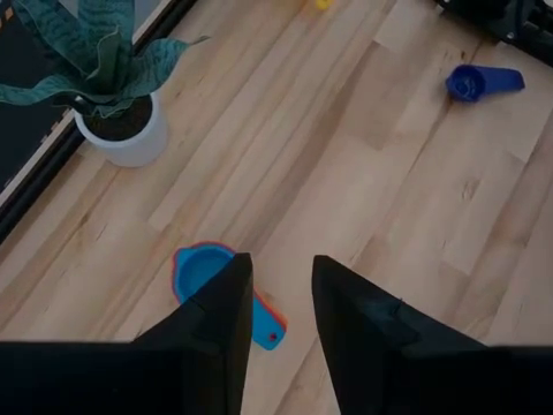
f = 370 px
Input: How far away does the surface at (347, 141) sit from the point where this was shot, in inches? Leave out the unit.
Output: 20.5
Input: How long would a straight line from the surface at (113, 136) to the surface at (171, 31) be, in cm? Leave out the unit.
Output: 21.0
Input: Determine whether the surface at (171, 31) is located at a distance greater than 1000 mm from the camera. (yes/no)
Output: no
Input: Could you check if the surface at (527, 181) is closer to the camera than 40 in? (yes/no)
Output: yes
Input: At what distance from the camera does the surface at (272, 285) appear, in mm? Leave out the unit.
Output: 464
